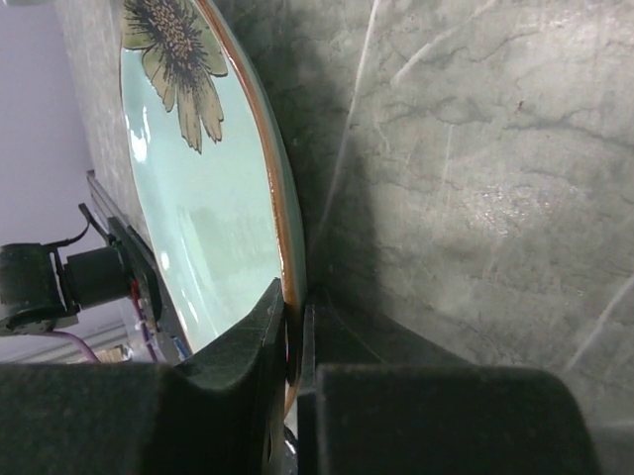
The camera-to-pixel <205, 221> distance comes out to 218 mm.
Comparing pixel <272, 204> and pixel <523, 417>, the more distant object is pixel <272, 204>.
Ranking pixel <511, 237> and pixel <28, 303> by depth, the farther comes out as pixel <28, 303>.
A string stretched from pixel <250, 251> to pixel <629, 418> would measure 141 mm.
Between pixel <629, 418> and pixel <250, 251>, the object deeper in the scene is pixel <250, 251>.
